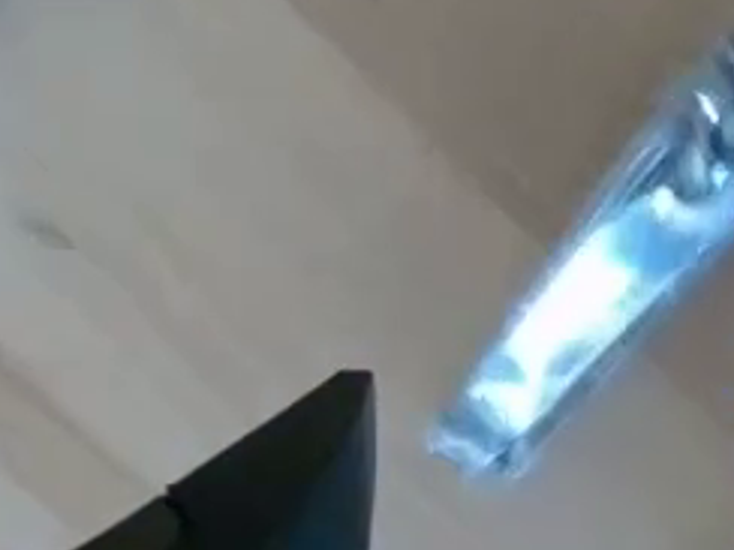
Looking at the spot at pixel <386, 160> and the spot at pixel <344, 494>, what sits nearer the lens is the spot at pixel <344, 494>.
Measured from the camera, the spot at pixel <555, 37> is 5.1 in away.
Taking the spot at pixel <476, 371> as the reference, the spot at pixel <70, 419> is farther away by 1.6 in.
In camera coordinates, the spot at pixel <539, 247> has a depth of 5.6 in.
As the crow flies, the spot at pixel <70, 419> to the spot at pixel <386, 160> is 3.5 in.
